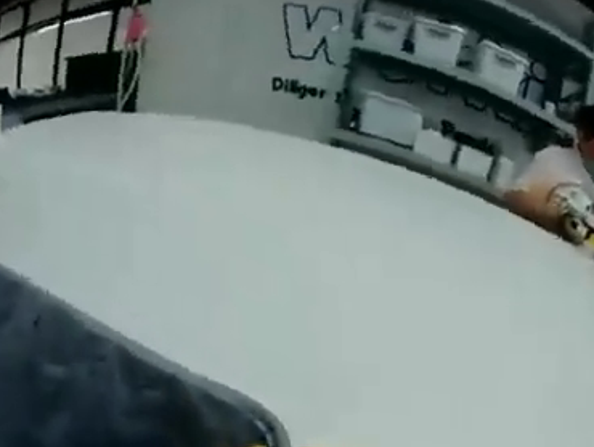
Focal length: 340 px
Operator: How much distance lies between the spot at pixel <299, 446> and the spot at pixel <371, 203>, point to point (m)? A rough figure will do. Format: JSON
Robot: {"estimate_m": 0.37}
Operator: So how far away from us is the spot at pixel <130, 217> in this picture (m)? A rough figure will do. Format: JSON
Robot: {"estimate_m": 0.27}
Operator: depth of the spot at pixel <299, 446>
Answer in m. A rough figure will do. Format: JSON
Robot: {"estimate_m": 0.11}
